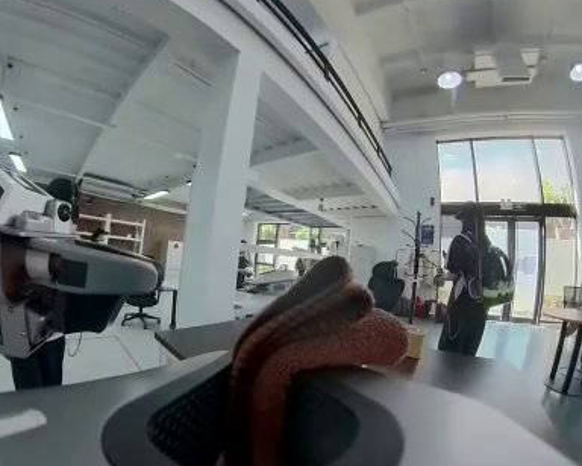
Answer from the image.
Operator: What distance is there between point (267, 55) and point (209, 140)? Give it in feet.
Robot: 2.9 feet
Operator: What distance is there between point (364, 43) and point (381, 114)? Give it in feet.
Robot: 6.5 feet
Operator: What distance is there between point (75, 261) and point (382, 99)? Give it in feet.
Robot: 22.1 feet
